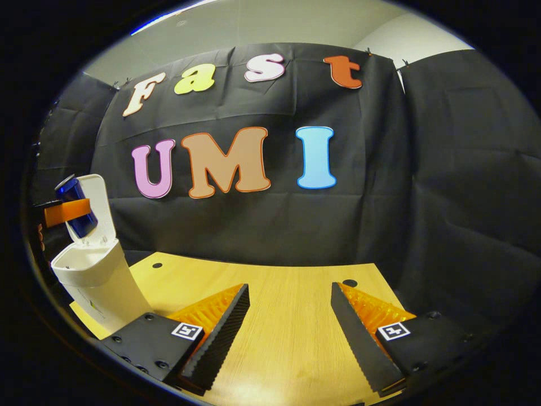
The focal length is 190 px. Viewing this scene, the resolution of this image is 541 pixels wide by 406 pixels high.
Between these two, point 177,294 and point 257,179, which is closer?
point 177,294

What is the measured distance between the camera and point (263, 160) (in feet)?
2.39

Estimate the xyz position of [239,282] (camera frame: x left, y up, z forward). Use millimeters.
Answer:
(125, -336, 641)

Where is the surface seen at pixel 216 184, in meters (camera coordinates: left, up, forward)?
(0.229, 0.095, 0.767)

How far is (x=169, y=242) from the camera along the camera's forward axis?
0.84 m

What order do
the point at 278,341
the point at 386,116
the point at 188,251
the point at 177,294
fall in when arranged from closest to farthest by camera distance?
the point at 278,341 < the point at 177,294 < the point at 386,116 < the point at 188,251

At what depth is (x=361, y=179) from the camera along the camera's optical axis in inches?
27.02

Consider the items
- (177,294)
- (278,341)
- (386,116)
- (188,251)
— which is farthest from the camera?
(188,251)

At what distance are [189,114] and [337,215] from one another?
844mm

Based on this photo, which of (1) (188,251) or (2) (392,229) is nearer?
(2) (392,229)

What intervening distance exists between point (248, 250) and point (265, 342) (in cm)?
50.8

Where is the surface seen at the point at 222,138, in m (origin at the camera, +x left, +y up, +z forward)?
(0.202, 0.308, 0.726)

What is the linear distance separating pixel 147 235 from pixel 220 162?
603mm

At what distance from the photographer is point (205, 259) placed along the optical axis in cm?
85.1

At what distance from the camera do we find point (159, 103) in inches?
27.27

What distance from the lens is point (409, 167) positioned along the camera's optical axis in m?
0.65

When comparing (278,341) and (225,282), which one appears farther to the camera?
(225,282)

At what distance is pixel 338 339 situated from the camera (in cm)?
31.1

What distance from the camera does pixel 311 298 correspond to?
1.682 ft

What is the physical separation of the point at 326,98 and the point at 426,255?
90.0 centimetres

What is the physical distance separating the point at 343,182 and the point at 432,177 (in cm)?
41.4

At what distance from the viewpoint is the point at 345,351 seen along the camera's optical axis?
0.868ft

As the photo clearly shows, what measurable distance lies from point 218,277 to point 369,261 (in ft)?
2.27
